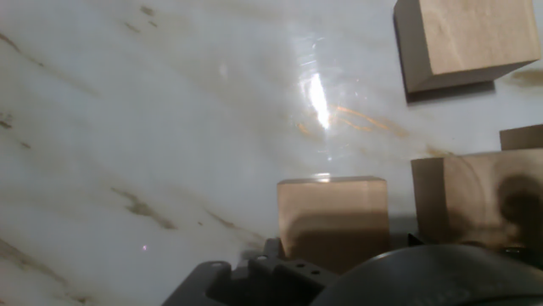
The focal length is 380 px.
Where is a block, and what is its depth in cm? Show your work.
Position in the image: (333, 208)
Opposite edges: (280, 228), (388, 222)
Span in the image = √((388 - 280)² + (228 - 222)²) = 108 px
Real span ≈ 5.9 cm
Distance from the camera = focal length × real span / span in the image = 380 × 5.9 / 108 = 20.8 cm
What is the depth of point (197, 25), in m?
0.280
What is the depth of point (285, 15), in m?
0.274
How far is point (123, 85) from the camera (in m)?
0.285
